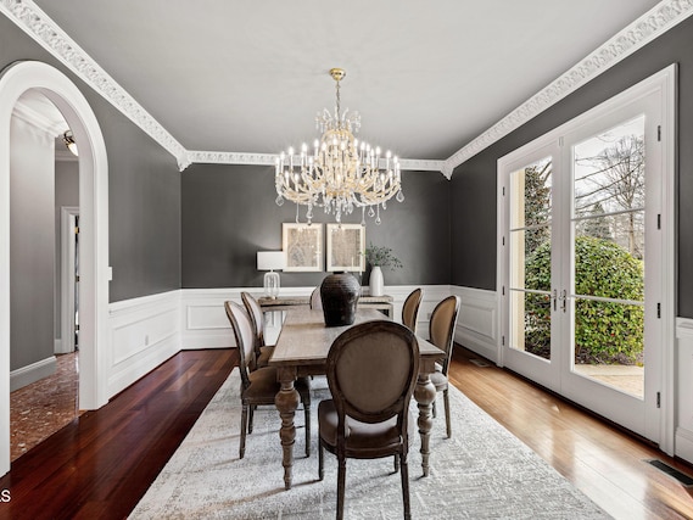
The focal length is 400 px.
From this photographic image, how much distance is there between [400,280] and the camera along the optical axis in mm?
6076

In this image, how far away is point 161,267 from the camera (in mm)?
4970

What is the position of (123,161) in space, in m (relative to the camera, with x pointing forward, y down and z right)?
(3.97, -0.96, -2.16)

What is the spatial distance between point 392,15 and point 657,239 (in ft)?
7.35

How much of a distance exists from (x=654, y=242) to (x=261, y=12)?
2930 millimetres

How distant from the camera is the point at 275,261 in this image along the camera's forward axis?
548 cm

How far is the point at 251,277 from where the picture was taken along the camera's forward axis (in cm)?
583

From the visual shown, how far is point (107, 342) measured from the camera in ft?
11.8

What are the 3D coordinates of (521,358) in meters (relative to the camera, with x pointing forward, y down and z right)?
(4.17, 1.04, 1.85)

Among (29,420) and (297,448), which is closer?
(297,448)

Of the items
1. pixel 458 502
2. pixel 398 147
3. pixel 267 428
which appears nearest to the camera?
pixel 458 502

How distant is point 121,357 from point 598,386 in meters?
4.18

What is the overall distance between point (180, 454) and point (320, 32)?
2.91 meters

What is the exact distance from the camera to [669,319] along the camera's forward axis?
247 centimetres

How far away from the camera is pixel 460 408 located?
3271 mm

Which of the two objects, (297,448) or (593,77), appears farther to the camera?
(593,77)

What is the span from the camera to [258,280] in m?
5.82

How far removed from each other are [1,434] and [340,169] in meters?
2.68

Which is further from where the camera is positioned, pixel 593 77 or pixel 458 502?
pixel 593 77

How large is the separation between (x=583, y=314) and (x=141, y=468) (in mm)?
3393

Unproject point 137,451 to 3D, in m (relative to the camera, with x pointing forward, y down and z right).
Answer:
(2.66, 1.25, -1.36)

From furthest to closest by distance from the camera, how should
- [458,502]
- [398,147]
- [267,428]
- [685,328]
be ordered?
[398,147]
[267,428]
[685,328]
[458,502]

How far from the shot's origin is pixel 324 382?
4077mm
